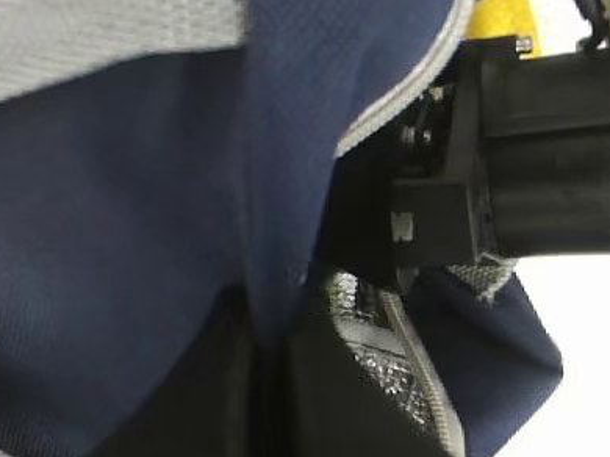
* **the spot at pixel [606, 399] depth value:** 476 millimeters
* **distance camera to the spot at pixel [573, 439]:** 467 millimeters
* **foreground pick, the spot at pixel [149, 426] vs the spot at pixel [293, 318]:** the spot at pixel [149, 426]
